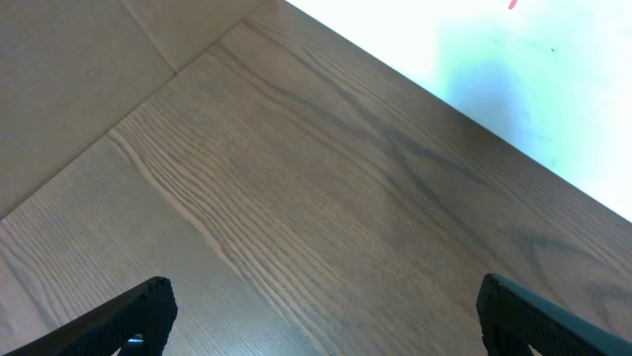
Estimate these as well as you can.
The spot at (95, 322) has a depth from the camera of 6.5 centimetres.
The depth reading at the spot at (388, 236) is 39.1 centimetres.
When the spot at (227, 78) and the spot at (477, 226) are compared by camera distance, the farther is the spot at (227, 78).
